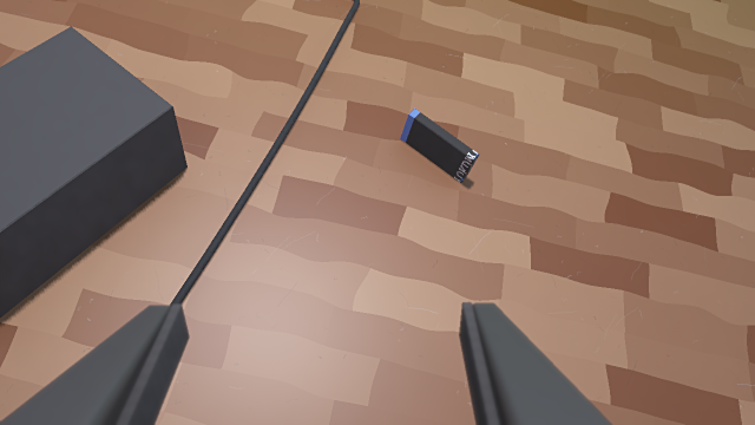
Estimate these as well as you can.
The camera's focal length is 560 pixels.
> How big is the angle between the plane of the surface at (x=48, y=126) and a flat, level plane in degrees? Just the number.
0
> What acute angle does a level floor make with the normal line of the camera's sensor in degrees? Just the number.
60
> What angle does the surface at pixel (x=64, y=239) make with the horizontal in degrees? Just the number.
90
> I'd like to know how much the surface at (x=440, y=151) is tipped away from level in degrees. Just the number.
90
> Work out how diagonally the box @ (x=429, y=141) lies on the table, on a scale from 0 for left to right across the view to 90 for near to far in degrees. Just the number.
38
